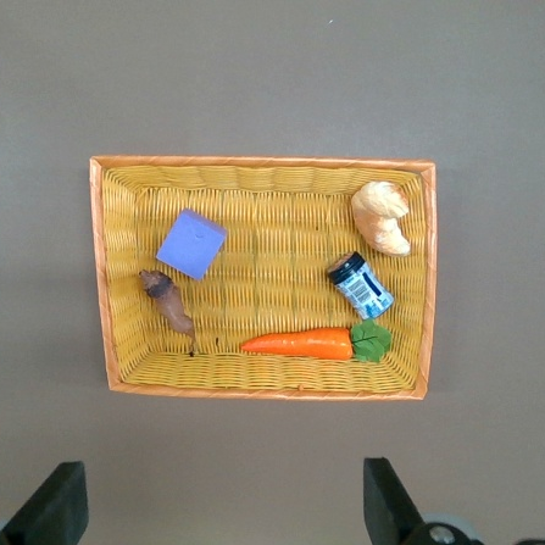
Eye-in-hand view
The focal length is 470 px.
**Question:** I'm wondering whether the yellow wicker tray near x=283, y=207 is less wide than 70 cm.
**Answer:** yep

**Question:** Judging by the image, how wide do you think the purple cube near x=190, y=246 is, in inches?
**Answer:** about 2.3 in

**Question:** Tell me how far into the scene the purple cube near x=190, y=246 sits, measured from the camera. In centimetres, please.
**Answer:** about 54.8 cm

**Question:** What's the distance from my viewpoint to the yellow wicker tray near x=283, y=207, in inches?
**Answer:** about 23.5 in

